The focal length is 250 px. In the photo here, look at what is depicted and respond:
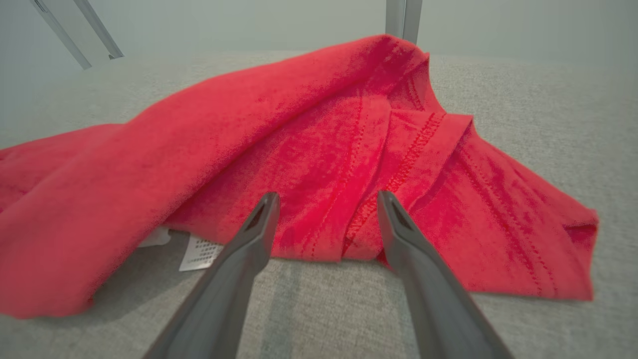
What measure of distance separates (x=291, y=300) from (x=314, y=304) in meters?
0.011

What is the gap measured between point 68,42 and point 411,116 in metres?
1.160

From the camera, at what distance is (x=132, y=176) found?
4.02 inches

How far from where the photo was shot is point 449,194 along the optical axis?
11.9 centimetres

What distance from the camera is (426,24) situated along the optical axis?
19.67 inches

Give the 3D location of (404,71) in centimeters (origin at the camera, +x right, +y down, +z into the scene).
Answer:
(4.9, -6.1, 13.7)

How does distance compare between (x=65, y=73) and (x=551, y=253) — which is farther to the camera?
(x=65, y=73)

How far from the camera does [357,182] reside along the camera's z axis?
4.63 inches

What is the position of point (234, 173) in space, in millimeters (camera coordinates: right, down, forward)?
(-41, -3, 124)

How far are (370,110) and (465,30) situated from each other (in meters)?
0.513

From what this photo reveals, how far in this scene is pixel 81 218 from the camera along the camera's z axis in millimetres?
102

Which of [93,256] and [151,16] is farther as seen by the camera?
[151,16]

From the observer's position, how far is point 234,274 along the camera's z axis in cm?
6.8

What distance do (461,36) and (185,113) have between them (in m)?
0.583

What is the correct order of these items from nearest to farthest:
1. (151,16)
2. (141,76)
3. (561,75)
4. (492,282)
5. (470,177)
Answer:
(492,282), (470,177), (561,75), (141,76), (151,16)

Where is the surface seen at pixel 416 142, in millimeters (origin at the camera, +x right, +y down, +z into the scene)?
(50, -18, 122)

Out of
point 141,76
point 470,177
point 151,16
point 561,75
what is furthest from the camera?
point 151,16

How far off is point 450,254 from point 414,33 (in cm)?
55.8

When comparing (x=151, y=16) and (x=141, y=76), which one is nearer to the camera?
(x=141, y=76)

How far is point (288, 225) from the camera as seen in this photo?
12.1 cm

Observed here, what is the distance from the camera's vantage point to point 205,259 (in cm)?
13.0

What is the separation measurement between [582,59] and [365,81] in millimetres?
583

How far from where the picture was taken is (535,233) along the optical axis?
0.102 meters
